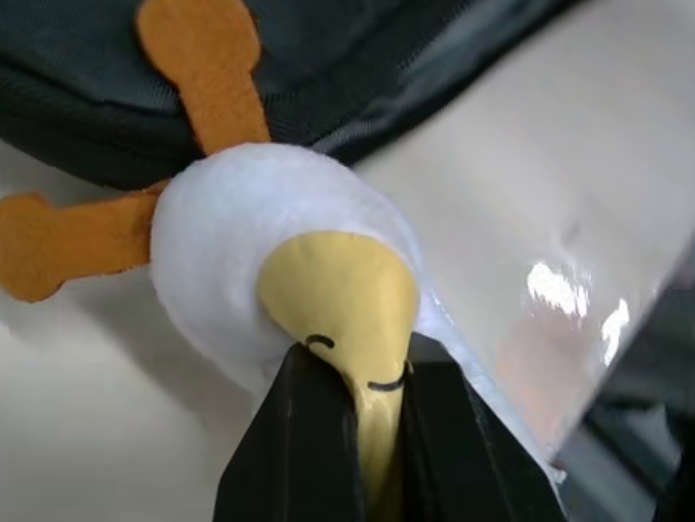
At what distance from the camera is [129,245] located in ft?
0.351

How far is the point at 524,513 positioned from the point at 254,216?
5.3 cm

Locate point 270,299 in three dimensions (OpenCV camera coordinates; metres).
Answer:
(-0.010, 0.005, 0.081)

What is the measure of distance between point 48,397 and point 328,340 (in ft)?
0.315

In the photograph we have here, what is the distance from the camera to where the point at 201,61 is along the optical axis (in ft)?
0.374

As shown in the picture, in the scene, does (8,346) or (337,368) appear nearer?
(337,368)

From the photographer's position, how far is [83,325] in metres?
0.142

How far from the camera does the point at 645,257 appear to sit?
0.766 ft

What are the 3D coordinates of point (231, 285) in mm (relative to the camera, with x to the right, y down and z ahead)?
(-17, 4, 87)

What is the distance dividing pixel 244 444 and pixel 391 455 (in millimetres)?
17

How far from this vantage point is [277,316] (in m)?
0.080

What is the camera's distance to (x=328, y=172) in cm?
9.5

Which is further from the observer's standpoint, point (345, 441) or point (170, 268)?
point (170, 268)

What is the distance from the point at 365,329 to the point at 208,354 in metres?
0.035

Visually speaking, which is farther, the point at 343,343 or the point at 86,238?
the point at 86,238

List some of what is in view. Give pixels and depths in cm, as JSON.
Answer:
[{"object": "fluffy white-and-yellow toy", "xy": [254, 245], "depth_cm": 8.6}]

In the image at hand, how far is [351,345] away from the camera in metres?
0.070

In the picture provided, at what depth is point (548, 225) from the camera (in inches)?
8.53
